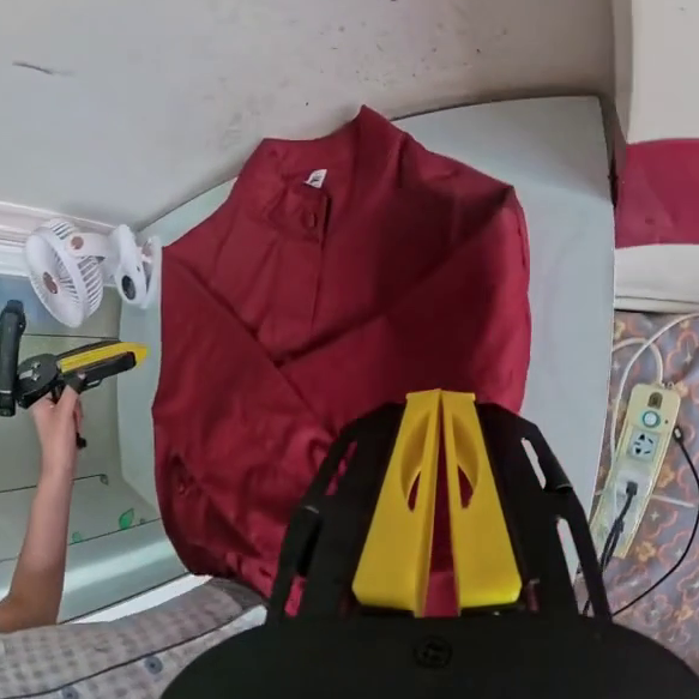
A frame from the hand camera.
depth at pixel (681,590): 10.3 inches.
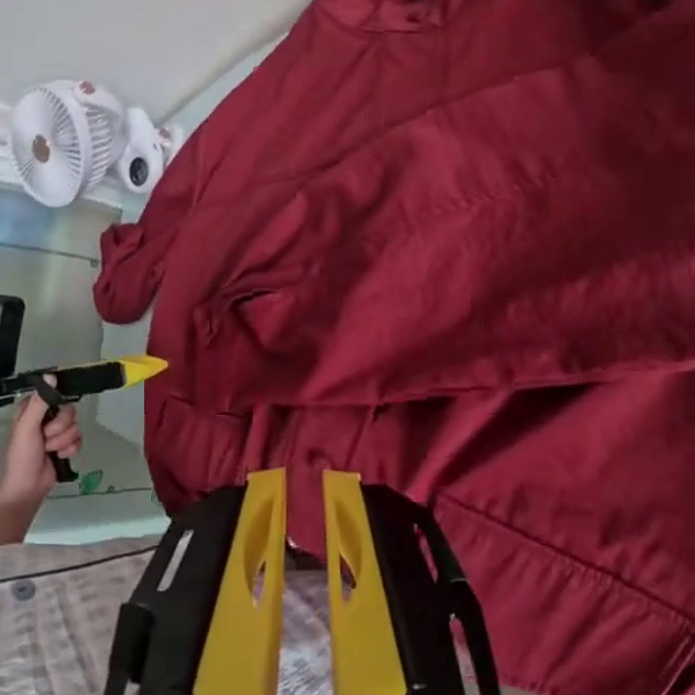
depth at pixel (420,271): 10.2 inches.
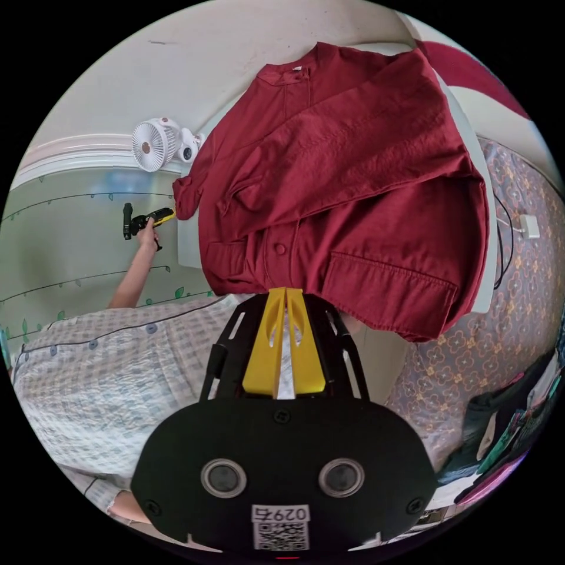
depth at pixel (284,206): 10.1 inches.
